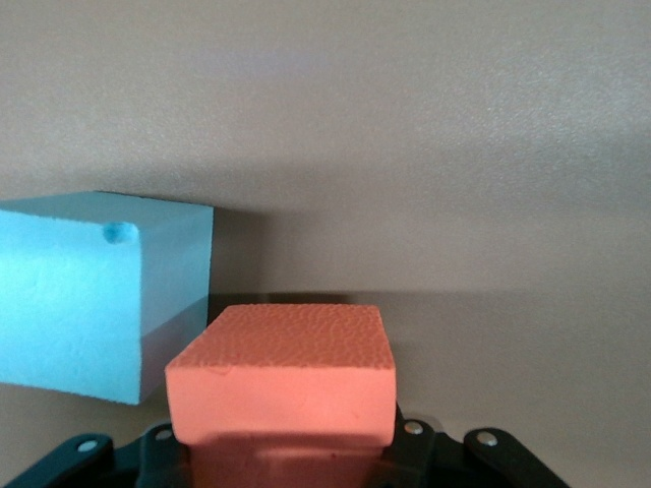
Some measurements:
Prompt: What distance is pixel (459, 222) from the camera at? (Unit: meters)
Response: approx. 0.165 meters

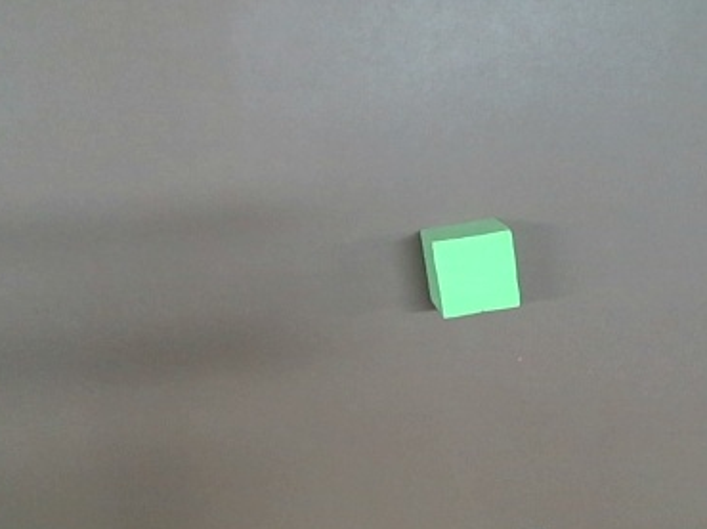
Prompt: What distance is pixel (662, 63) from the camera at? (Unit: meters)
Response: approx. 0.571 meters

